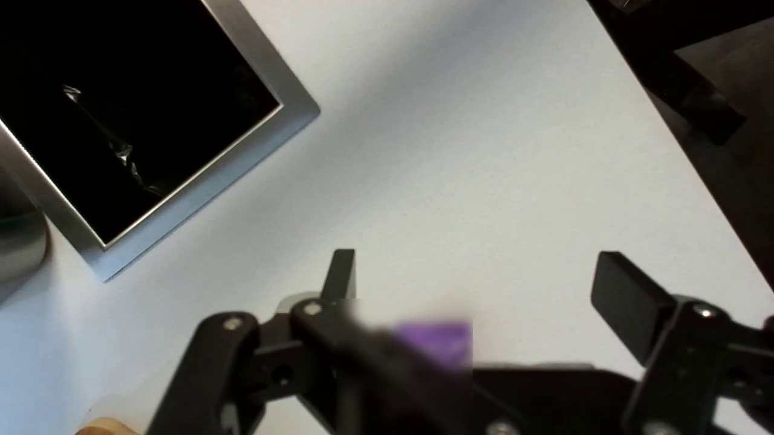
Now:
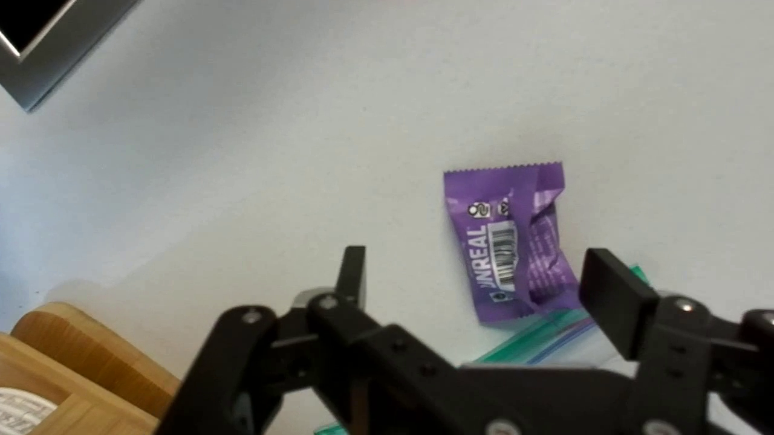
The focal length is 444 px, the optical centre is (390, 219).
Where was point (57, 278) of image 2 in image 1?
[108, 399]
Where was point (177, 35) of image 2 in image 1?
[217, 235]
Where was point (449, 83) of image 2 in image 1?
[397, 266]
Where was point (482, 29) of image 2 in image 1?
[416, 235]
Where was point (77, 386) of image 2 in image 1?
out of view
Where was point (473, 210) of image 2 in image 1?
hidden
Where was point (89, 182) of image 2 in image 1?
[143, 329]
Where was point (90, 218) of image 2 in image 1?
[140, 354]
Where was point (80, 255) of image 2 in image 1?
[129, 382]
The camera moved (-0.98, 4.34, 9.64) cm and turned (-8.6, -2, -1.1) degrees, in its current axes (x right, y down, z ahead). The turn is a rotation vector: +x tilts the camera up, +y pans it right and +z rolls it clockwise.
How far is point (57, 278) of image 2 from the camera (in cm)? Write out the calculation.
In image 1: (108, 399)
Lens distortion: small
With the camera's turn undone = (108, 399) rotated by (8.6, 2, 1.1) degrees = (139, 318)
Parallax in x = 139 - 57 = 82 px
Pixels from centre = 139 - 390 = -251 px
Depth = (focal length * move right - pixels from centre * move ahead) / parallax = (444 * (-0.98) - (-251) * 9.64) / 82 = (-435.12 - (-2419.64)) / 82 = 1984.52 / 82 = 24.2 cm
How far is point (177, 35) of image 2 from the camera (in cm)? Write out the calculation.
In image 1: (217, 235)
Lens distortion: small
With the camera's turn undone = (217, 235) rotated by (8.6, 2, 1.1) degrees = (234, 165)
Parallax in y = 165 - 35 = 130 px
Pixels from centre = 165 - 219 = -54 px
Depth = (focal length * move down - pixels from centre * move ahead) / parallax = (444 * 4.34 - (-54) * 9.64) / 130 = (1926.96 - (-520.56)) / 130 = 2447.52 / 130 = 18.8 cm
